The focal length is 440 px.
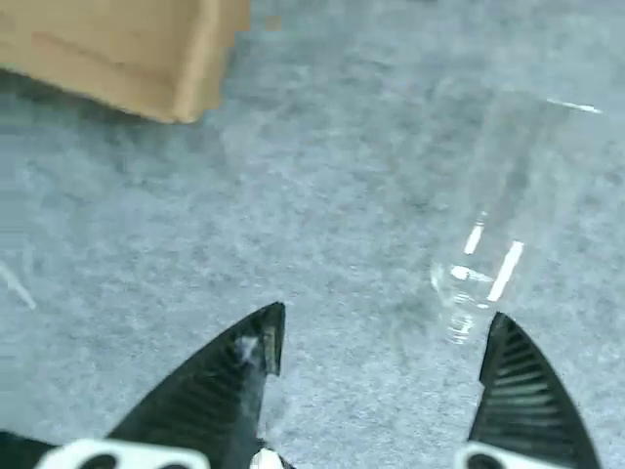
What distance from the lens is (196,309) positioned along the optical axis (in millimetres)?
229

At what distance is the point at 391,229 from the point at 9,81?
0.18 m

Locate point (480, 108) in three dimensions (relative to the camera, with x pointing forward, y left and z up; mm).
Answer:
(182, -65, 52)

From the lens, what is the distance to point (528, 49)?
17.3 cm

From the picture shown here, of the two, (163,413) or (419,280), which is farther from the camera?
(419,280)

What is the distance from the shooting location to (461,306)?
8.73 inches

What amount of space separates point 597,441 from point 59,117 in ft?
1.08

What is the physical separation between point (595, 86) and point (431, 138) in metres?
0.07

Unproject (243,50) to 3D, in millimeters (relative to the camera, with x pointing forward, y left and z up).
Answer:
(177, 32, 74)

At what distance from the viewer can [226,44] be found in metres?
0.17

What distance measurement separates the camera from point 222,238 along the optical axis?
211mm

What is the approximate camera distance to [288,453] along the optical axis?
0.877ft

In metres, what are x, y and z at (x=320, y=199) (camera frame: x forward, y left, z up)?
(0.201, 0.001, 0.016)

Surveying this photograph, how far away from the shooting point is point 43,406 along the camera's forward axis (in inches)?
10.22

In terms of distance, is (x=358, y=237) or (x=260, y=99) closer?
(x=260, y=99)

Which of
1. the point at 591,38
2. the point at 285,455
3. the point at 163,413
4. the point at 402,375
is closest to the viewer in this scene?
the point at 163,413

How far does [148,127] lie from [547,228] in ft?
0.60

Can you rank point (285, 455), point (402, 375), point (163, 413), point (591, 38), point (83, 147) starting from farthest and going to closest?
point (285, 455) > point (402, 375) > point (83, 147) > point (591, 38) > point (163, 413)

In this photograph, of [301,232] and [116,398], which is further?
[116,398]

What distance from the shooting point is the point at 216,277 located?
220 mm

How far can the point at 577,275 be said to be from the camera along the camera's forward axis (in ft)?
0.70

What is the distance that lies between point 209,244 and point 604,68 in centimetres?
18.5

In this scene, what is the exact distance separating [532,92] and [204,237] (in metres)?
0.16
